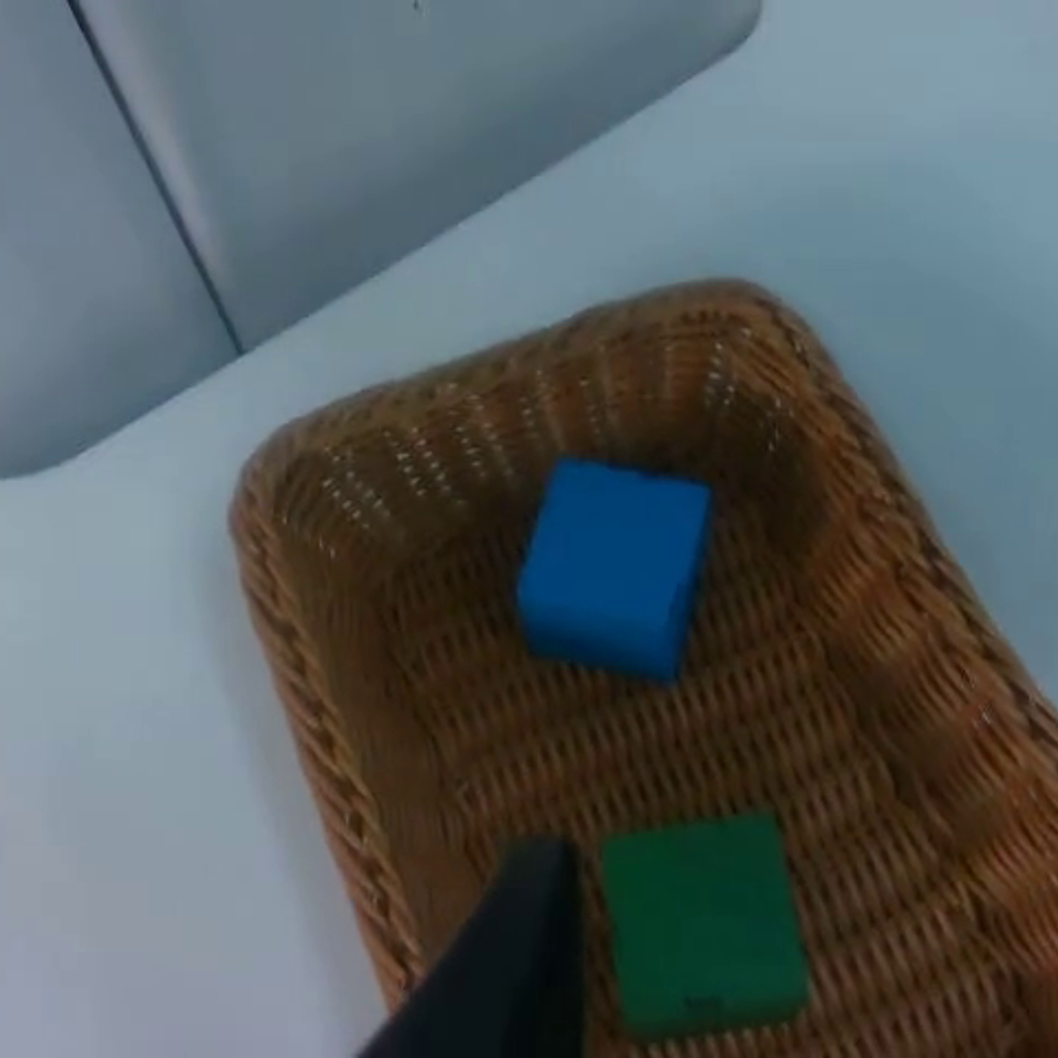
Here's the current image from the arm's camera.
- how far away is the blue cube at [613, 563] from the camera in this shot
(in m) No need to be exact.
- It's about 0.41 m away.
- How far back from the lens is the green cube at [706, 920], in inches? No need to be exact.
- I'd say 14 in.
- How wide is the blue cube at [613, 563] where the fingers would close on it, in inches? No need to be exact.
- Something like 2 in.
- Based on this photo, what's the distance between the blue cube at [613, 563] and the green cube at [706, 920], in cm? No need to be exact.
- Around 11 cm, point to point.
